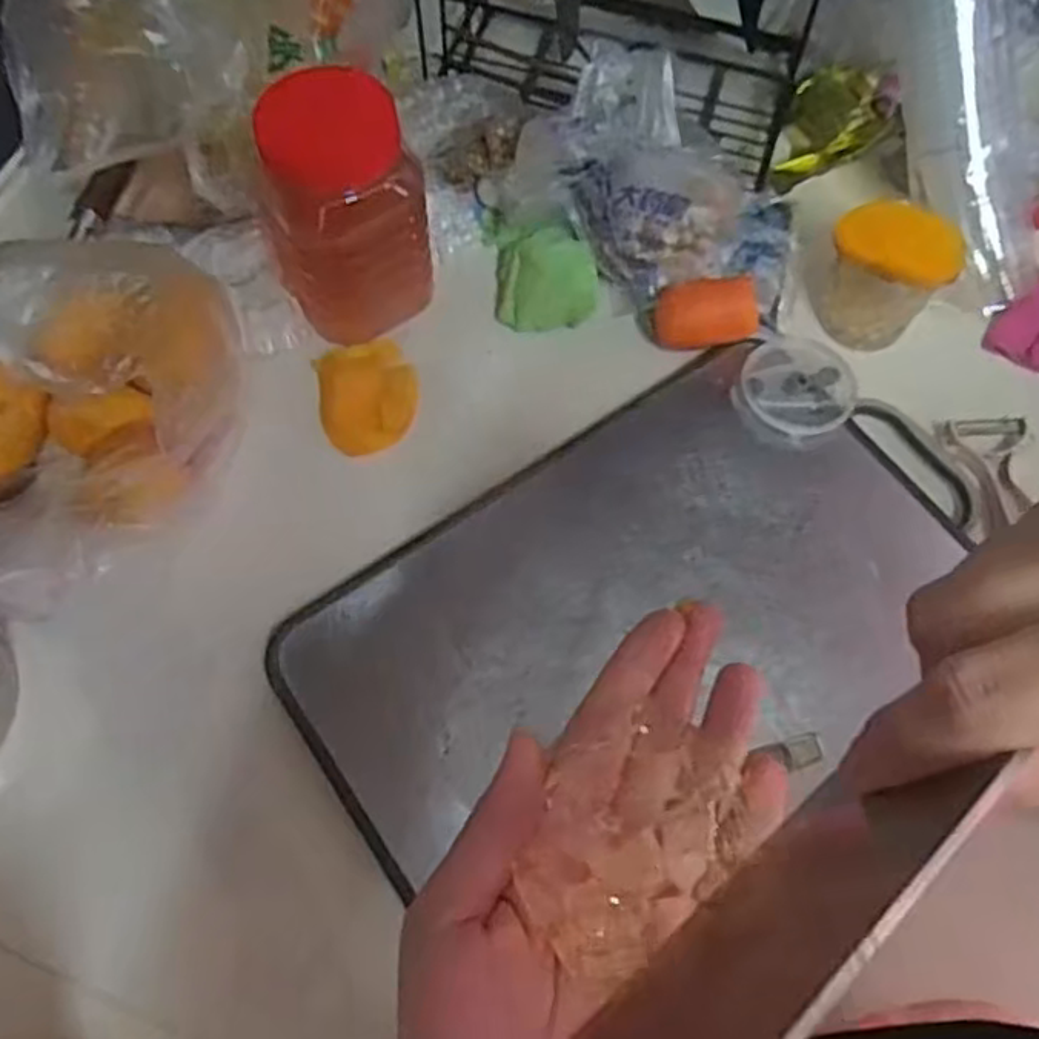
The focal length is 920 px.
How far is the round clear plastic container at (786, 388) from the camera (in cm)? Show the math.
Edges: (732, 391), (857, 390)
True size ≈ 9.1 cm
Size in the image = √((857 − 732)² + (391 − 390)²) = 125 px
Distance = focal length × true size / size in the image = 920 × 9.1 / 125 = 67.0 cm
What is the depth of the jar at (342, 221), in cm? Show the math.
Edges: (328, 65), (357, 344)
True size ≈ 19.9 cm
Size in the image = √((357 − 328)² + (344 − 65)²) = 281 px
Distance = focal length × true size / size in the image = 920 × 19.9 / 281 = 65.2 cm
